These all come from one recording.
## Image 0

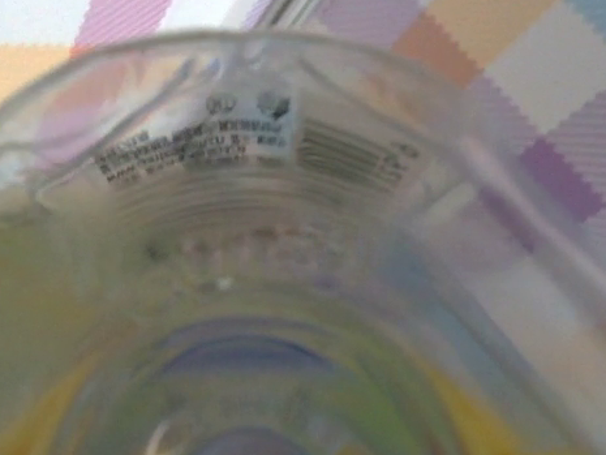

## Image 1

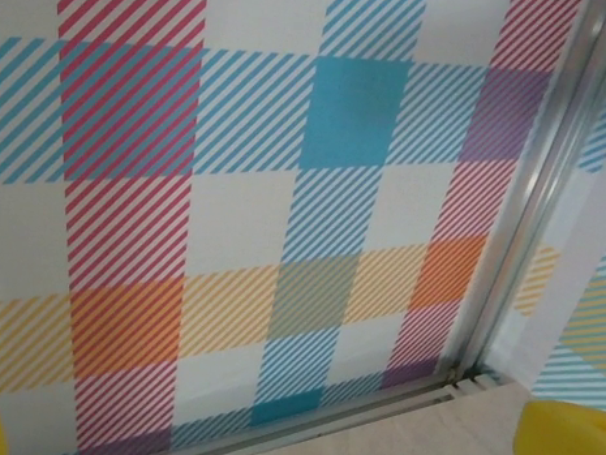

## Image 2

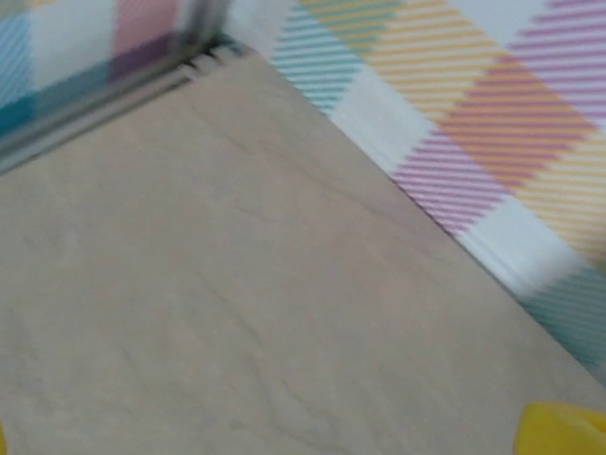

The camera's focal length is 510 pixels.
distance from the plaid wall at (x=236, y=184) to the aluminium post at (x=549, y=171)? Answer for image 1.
approximately 33.1 centimeters
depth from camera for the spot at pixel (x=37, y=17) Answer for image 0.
approximately 38.0 centimeters
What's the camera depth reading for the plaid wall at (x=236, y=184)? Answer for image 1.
approximately 38.3 centimeters
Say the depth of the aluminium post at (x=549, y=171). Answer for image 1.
approximately 53.3 centimeters
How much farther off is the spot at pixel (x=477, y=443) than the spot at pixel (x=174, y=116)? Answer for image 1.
approximately 18.5 centimeters
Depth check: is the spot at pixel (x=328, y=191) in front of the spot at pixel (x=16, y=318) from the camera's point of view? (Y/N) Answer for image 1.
N
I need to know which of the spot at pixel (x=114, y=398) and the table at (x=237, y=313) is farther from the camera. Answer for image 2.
the table at (x=237, y=313)
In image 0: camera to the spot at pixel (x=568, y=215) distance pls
approximately 52.6 centimeters
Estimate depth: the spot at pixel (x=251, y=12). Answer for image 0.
approximately 58.0 centimeters
